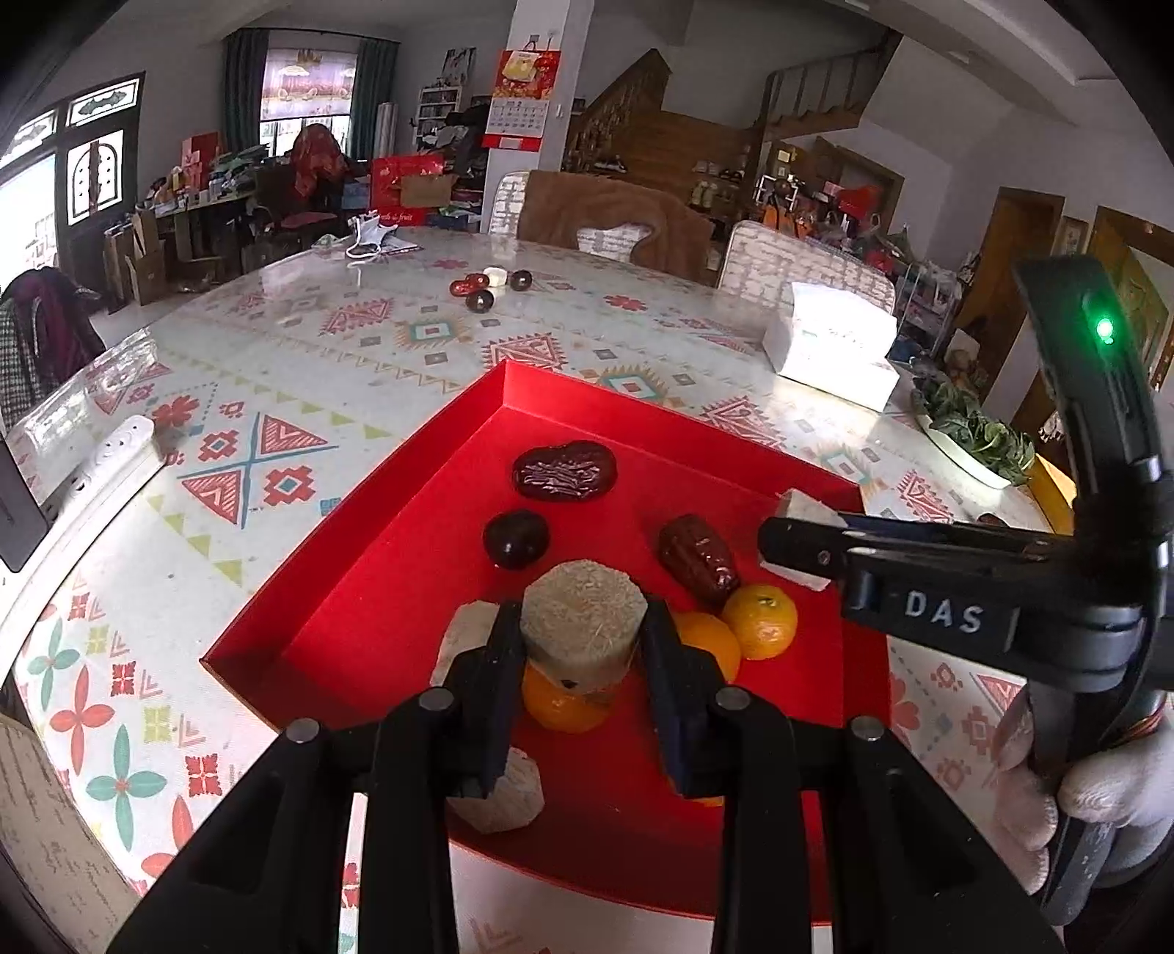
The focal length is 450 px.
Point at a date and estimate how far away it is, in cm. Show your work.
Position in the image: (580, 468)
Opposite edges: (512, 471), (616, 471)
Size in the image = 616 - 512 = 104 px
Physical size ≈ 5.1 cm
Depth = focal length · physical size / size in the image = 450 · 5.1 / 104 = 22.1 cm
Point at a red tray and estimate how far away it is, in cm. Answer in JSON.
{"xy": [336, 641], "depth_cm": 15.1}
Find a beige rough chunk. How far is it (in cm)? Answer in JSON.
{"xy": [515, 803], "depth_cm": 10.8}
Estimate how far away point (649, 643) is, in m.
0.10
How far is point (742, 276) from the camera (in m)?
0.82
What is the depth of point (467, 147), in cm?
206.9
